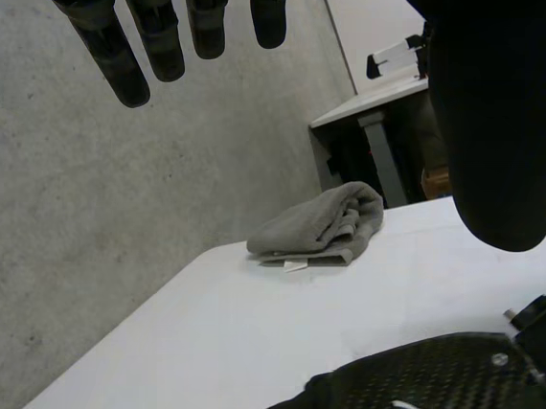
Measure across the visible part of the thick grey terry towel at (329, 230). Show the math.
Real size ≈ 23.8 cm
Endpoints: (264, 261), (382, 206)
Size in pixels = sqrt((382 - 264)^2 + (261 - 206)^2) = 130 px
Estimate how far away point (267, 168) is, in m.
1.362
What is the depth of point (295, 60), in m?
1.857
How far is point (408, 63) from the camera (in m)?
1.909
